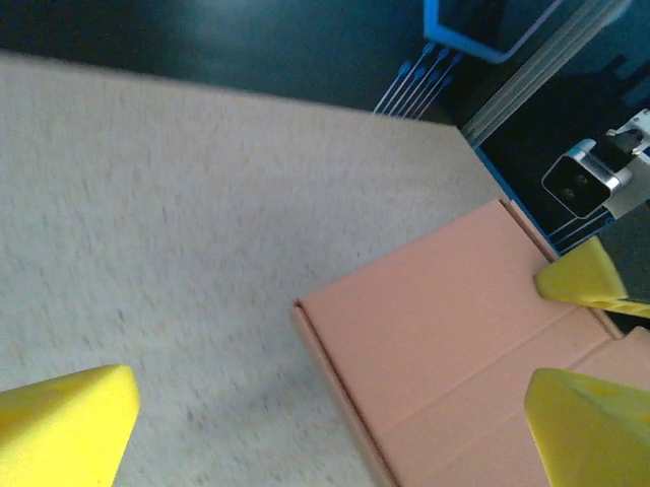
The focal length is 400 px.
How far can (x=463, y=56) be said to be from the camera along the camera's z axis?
62.3 centimetres

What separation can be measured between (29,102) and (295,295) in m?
0.282

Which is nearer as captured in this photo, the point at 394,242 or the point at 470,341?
the point at 470,341

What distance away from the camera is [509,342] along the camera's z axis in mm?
209

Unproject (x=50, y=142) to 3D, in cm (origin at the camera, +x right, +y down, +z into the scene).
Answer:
(-22.7, -8.3, 32.3)

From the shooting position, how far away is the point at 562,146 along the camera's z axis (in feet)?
2.298

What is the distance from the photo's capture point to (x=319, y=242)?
0.413 metres

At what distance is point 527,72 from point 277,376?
27.58 inches

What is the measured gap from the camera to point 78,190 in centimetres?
31.2

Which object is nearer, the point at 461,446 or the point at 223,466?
the point at 461,446

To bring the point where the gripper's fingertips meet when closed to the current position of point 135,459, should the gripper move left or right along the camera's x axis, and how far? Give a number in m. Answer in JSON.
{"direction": "left", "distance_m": 0.114}

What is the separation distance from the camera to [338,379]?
7.80 inches

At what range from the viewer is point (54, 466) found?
0.222 feet

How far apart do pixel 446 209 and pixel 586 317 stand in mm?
381

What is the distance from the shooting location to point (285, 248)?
1.267 ft

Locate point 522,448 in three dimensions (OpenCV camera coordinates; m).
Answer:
(0.095, 0.099, 0.187)

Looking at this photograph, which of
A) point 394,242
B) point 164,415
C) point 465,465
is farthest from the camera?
point 394,242

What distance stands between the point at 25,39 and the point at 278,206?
27.2cm

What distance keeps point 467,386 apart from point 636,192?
0.573 feet

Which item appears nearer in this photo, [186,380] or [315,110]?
[186,380]

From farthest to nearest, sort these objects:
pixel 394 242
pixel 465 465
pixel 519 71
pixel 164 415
pixel 519 71
pixel 394 242
pixel 164 415
pixel 465 465

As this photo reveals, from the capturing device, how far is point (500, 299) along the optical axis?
0.219 m

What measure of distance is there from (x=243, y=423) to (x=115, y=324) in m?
0.112

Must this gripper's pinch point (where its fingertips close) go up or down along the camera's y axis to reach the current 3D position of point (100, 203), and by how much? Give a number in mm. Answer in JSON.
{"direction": "up", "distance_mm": 66}

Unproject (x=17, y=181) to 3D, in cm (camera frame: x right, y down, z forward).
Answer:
(-22.9, -4.6, 29.2)

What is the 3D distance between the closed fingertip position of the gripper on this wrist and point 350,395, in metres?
0.107

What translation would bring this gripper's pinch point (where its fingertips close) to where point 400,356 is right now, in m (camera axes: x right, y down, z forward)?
(0.037, 0.024, 0.109)
